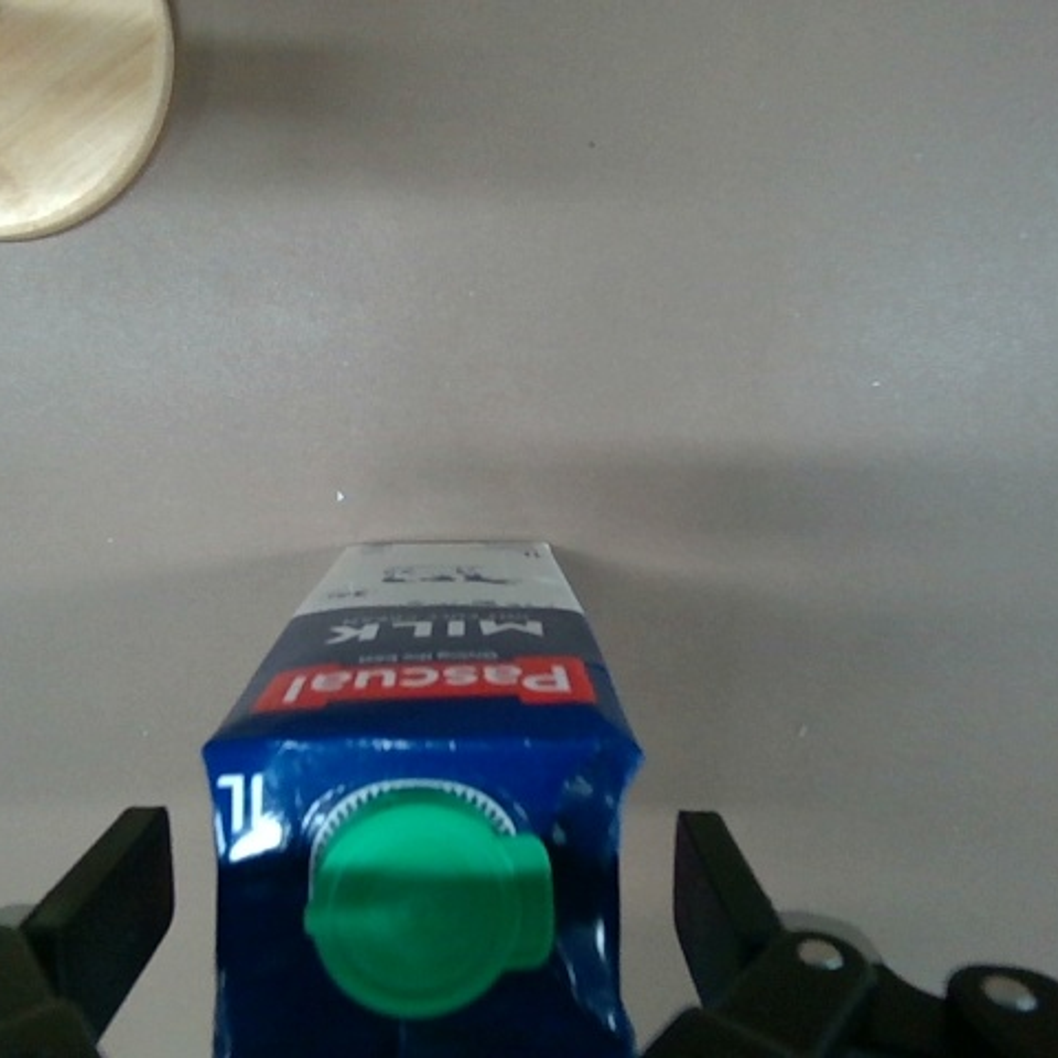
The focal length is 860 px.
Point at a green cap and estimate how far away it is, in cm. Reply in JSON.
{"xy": [433, 902], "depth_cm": 12.2}
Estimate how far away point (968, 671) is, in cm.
32.9
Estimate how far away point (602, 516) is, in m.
0.316
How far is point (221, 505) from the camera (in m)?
0.313
